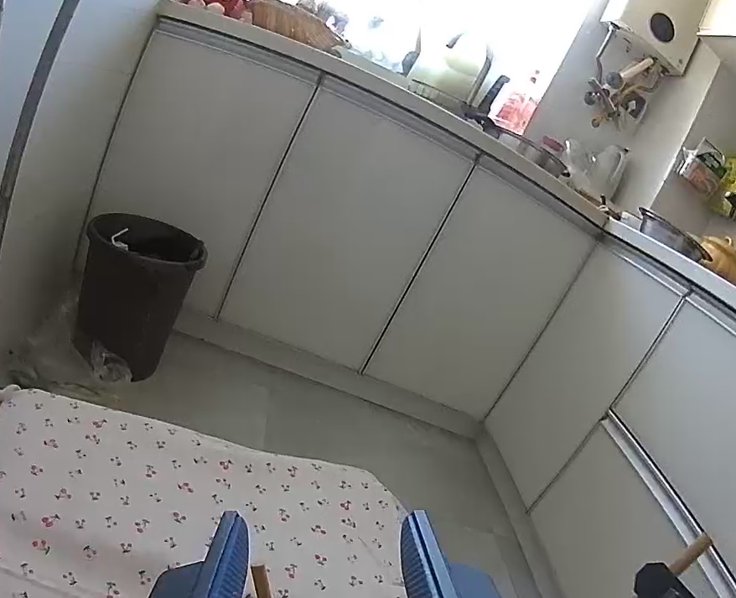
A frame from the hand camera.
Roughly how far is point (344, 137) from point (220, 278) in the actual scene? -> Roughly 44.4 cm.
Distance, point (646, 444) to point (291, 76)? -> 105.2 cm or so.
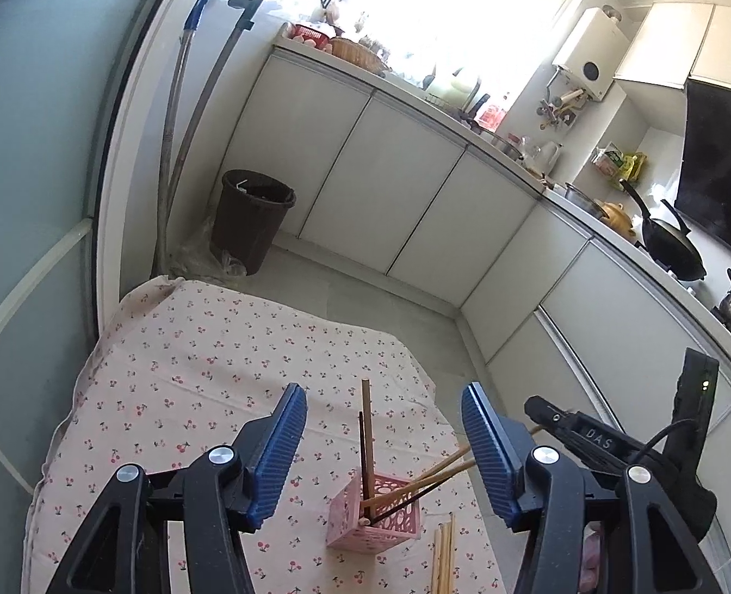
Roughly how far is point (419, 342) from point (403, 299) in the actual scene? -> Roughly 26.5 cm.
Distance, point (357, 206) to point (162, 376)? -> 99.6 cm or so.
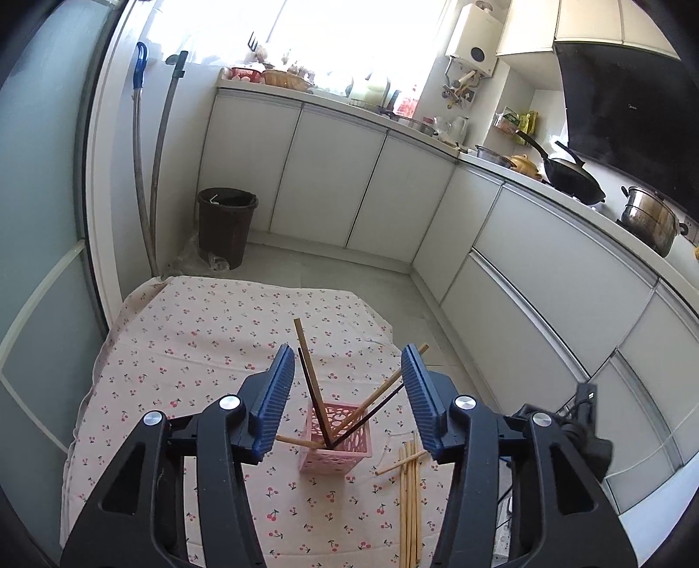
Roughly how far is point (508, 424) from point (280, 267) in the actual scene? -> Roughly 121.0 cm.
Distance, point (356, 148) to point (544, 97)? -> 138.7 cm or so.
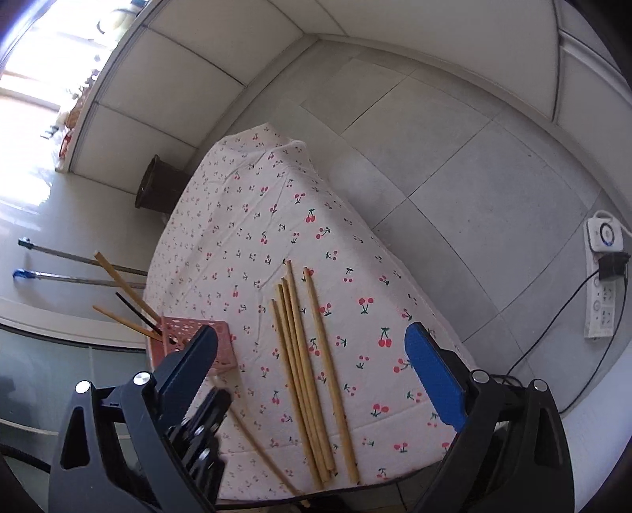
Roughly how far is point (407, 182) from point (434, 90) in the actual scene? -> Roughly 30.2 cm.
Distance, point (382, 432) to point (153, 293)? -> 62.8 cm or so.
